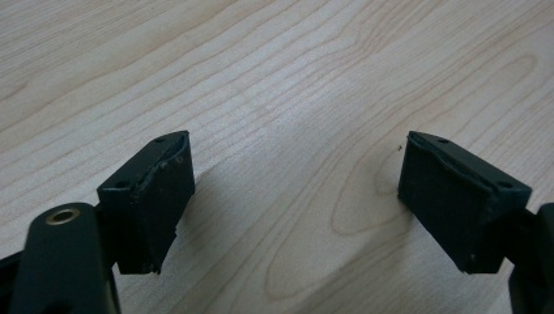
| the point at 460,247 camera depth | 70 mm |
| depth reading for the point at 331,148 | 110 mm |
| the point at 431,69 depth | 126 mm |
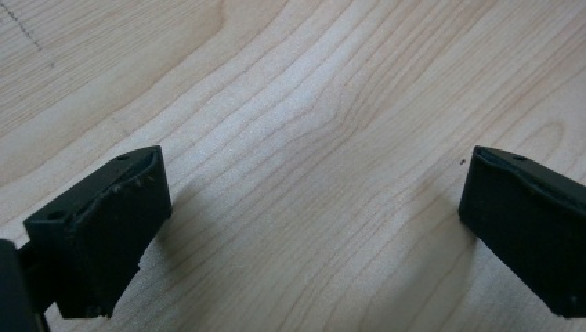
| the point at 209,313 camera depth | 85 mm |
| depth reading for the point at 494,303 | 86 mm |
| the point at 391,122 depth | 108 mm |
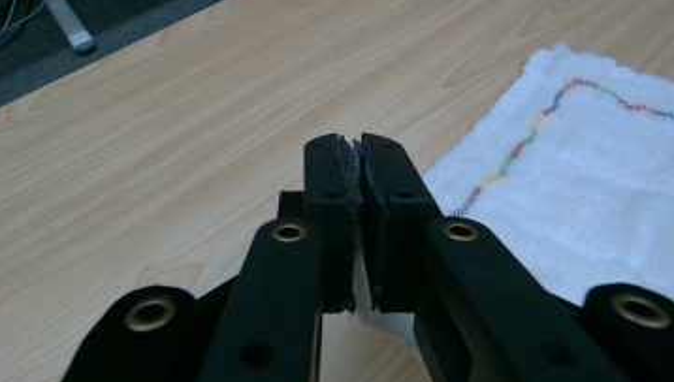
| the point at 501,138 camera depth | 226 mm |
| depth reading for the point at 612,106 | 238 mm |
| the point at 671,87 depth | 245 mm |
